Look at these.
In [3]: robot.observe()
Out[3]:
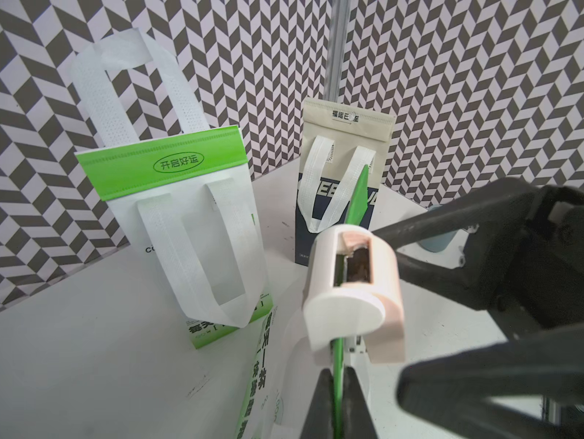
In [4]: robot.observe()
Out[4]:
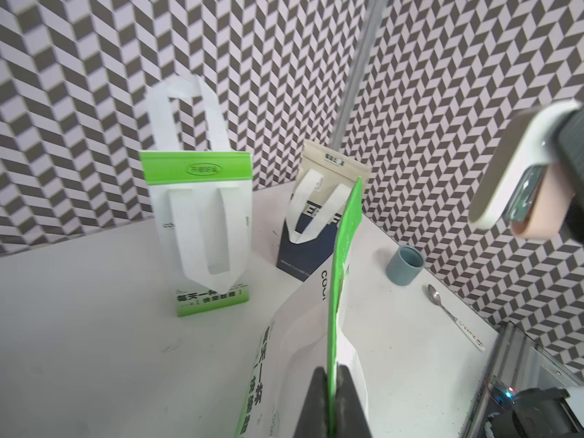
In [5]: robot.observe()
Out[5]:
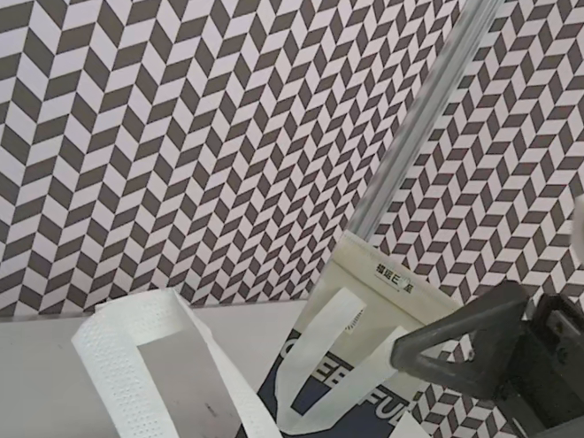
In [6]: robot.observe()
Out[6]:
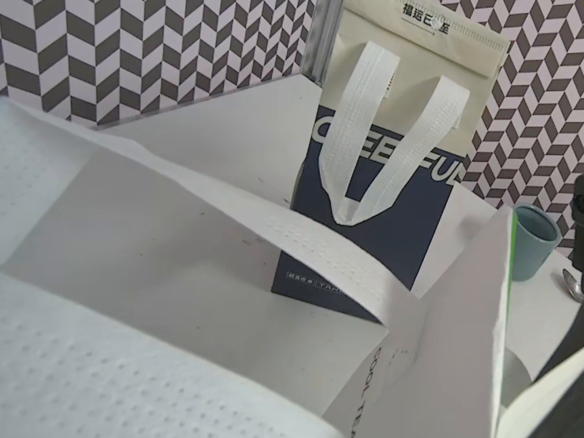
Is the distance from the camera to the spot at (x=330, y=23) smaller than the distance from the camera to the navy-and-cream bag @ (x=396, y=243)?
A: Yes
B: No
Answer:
B
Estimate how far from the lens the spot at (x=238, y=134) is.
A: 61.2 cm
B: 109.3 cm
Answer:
A
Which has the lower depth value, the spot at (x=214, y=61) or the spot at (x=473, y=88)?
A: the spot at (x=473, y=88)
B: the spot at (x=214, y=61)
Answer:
A
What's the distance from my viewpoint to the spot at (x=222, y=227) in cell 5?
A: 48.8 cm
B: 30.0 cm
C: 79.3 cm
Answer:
C
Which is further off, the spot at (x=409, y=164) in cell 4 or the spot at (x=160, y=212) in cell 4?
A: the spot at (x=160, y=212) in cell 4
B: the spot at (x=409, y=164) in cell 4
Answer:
B
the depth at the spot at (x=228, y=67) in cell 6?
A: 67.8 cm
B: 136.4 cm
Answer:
A
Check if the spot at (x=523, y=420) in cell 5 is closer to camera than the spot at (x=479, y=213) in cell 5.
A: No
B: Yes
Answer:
B
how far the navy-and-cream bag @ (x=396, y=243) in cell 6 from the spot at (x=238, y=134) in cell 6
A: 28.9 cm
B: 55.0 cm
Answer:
A
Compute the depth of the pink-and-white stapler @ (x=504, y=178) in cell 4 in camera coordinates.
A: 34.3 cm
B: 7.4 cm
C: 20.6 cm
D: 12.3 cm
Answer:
D
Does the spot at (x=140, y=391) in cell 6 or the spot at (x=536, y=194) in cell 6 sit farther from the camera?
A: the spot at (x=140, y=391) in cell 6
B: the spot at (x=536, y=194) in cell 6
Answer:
B
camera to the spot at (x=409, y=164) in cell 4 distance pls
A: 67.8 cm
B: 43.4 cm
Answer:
A
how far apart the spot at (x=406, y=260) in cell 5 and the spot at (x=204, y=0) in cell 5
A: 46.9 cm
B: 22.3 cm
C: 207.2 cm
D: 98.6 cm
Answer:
A
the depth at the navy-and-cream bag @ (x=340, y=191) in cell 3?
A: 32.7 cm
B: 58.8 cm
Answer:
A
